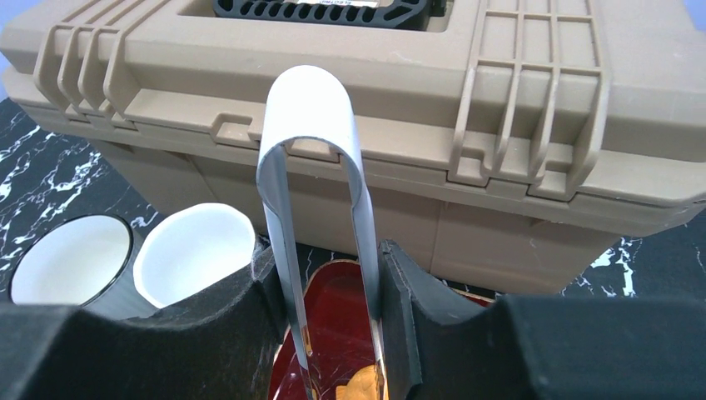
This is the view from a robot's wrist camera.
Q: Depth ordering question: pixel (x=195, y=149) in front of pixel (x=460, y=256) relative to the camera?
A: yes
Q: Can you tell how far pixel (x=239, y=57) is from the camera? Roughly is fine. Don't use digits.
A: nineteen centimetres
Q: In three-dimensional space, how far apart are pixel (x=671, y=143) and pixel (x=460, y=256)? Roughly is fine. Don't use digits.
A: fifteen centimetres
